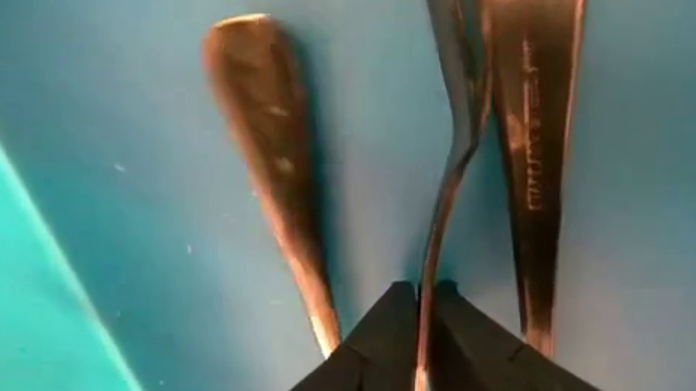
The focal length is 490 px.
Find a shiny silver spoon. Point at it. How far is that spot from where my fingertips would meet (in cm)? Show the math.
Where the fingertips would meet: at (420, 303), depth ≈ 10.9 cm
Shiny silver spoon: at (248, 51), depth ≈ 8.9 cm
Forward = object depth - fingertip depth = 8.9 - 10.9 = -2.0 cm
Right of the fingertips ≈ -3.3 cm
Down from the fingertips ≈ -4.9 cm
Straight-line distance = √(forward² + right² + down²) = √((-2.0)² + (-3.3)² + (-4.9)²) = 6.2 cm
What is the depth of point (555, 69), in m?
0.080
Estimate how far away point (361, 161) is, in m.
0.094
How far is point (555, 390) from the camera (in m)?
0.061
